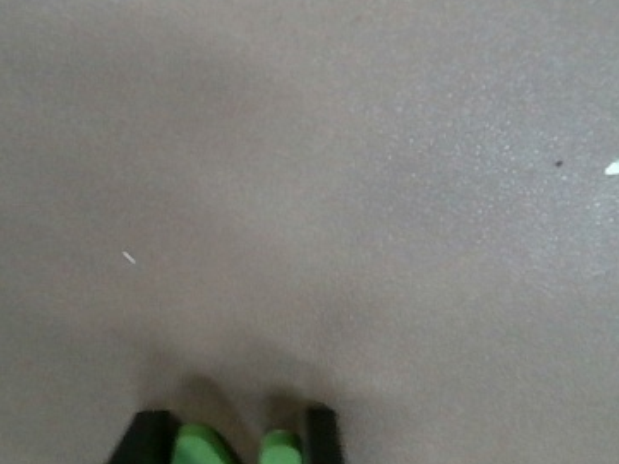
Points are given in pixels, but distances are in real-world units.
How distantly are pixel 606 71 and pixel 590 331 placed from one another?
0.060 metres

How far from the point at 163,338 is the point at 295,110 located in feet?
0.199

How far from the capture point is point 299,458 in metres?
0.152

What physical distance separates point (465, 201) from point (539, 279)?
0.026 meters

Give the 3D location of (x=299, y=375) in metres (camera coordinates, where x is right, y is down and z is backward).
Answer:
(-0.003, 0.034, -0.157)

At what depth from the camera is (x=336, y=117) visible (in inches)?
5.82

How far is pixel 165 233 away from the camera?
150mm

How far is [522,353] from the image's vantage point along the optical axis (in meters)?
0.159

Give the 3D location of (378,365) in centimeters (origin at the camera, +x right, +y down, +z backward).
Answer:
(1.6, 3.1, -15.8)

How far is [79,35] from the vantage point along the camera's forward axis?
0.465 ft

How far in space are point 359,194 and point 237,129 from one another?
31 mm

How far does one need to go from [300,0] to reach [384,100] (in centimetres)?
2.9

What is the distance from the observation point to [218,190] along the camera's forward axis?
0.149m

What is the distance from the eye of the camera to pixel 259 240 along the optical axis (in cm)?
15.1

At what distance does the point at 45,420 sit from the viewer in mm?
156

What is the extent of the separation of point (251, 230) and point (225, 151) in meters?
0.019

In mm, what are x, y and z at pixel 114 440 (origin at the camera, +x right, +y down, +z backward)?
(-47, 50, -157)

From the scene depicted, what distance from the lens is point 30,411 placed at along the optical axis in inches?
6.10
